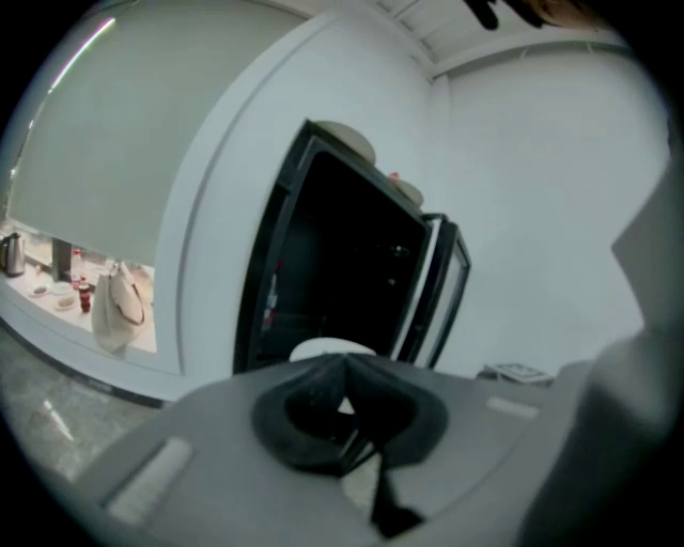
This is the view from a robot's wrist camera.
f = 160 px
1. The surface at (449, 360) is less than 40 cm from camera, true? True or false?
false
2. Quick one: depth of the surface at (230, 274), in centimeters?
46.8 cm
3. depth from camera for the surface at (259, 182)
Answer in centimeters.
45.9 cm
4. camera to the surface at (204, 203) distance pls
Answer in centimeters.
38.8 cm
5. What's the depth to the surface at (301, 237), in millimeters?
512 mm
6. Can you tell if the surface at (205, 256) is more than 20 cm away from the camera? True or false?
true
